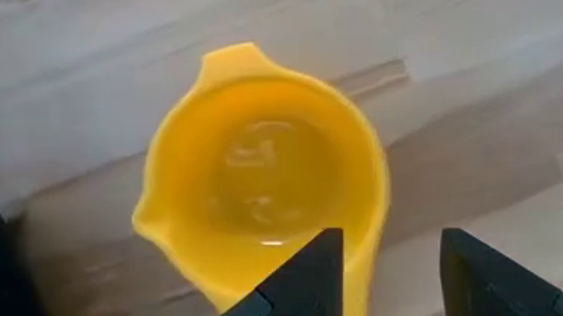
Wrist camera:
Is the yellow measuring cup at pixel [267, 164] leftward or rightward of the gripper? left
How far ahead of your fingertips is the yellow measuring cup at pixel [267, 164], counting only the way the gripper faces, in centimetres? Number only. 7.1
